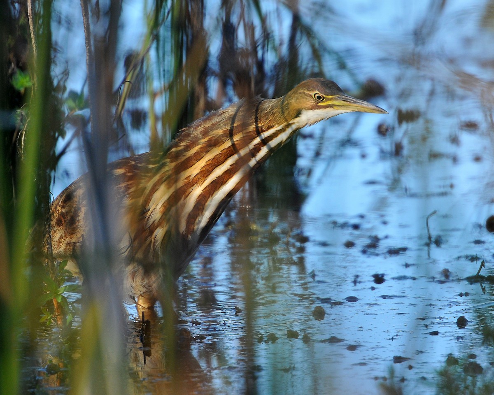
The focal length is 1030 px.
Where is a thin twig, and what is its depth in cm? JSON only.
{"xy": [427, 225], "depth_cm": 130.5}
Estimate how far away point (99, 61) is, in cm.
113.2
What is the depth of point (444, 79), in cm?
121.1
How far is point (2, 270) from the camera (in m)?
1.131
